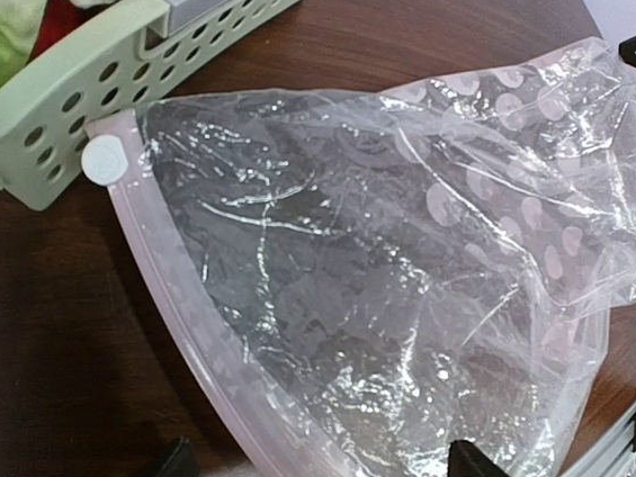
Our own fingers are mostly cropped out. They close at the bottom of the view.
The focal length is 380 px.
[request] Looking at the image, is the zipper at 194,317 situated on the gripper's left or right? Answer in a sentence.
[reply] The zipper at 194,317 lies to the gripper's left.
[request] Along the tool's pointing axis, how far past the tip is the zipper at 194,317? Answer in a sentence.
[reply] Projected onto the approach axis, the distance from the fingertips to the zipper at 194,317 comes to 0.028 meters.
[request] Camera frame question: should the TCP go up or down to point at the zipper at 194,317? Answer in a sentence.
[reply] For the jaws to point directly at the zipper at 194,317, the camera frame direction is up.
